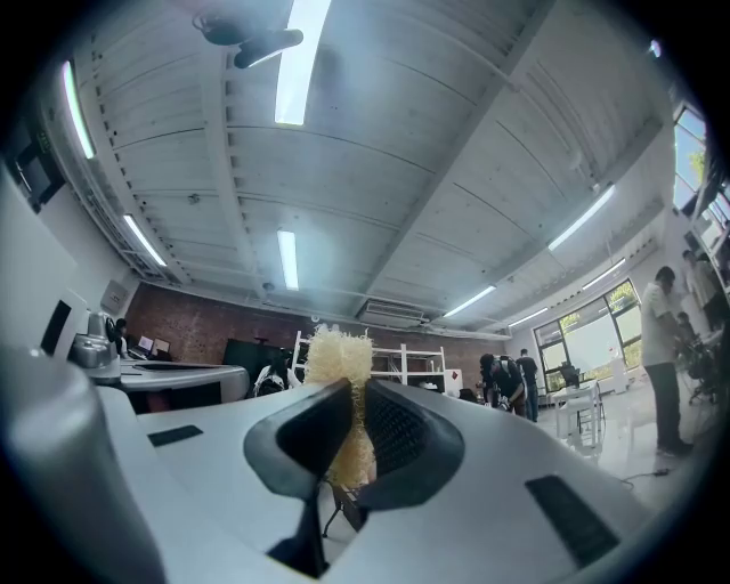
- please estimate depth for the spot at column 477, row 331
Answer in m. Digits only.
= 4.749
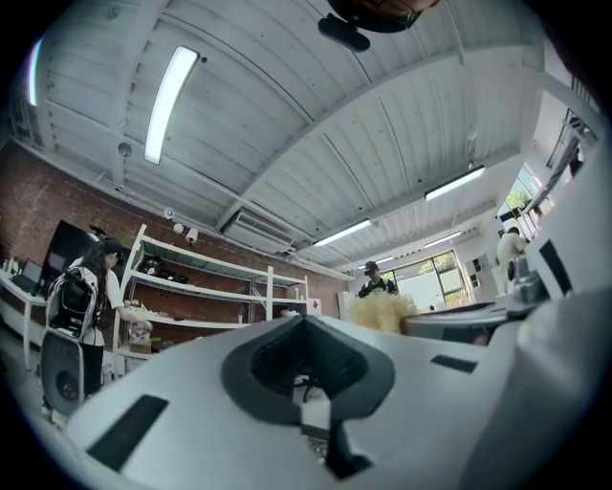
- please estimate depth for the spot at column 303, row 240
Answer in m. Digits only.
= 3.524
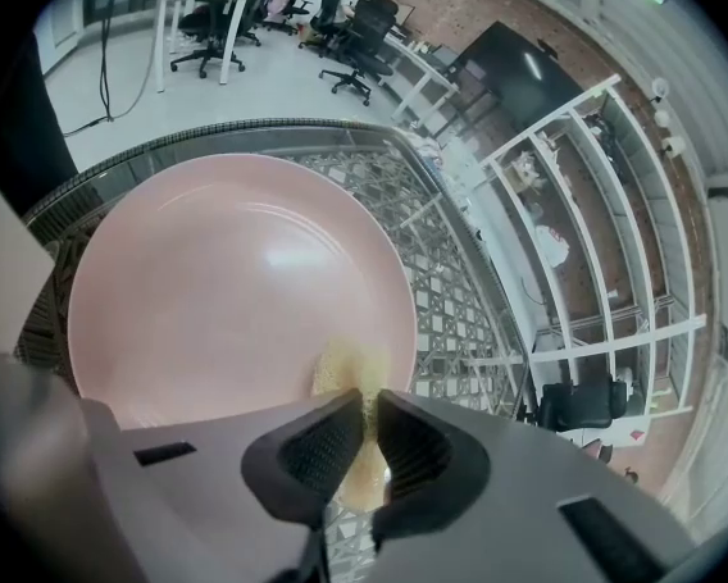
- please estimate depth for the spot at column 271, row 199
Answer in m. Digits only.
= 0.154
